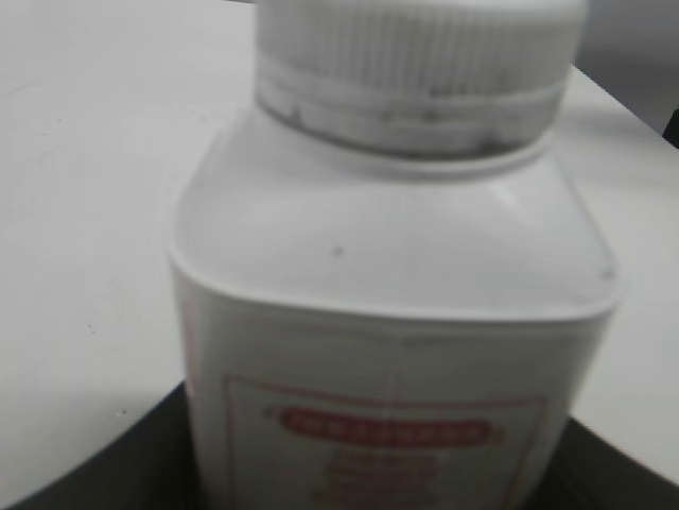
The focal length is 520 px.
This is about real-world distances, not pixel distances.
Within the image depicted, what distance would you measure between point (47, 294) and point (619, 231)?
0.236m

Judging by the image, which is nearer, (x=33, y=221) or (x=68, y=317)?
(x=68, y=317)

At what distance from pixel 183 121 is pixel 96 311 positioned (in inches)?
6.24

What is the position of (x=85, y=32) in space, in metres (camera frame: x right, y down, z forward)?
(-0.199, -0.161, 0.412)

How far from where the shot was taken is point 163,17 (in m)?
0.477

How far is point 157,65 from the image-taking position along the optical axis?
0.367 meters

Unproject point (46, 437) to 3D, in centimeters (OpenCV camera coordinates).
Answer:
(-6.9, 4.7, 12.4)

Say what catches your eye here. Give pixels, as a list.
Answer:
- bottle (394, 339)

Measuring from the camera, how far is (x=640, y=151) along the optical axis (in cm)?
33.4

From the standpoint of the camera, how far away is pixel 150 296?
170 mm

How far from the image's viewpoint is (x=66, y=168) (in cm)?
23.4

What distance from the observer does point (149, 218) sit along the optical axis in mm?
209

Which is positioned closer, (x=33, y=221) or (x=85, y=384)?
(x=85, y=384)

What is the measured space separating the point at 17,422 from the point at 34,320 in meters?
0.038

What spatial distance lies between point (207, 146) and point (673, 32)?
1.865ft

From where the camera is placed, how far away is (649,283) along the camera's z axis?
210 mm

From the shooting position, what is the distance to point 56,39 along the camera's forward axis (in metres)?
0.388
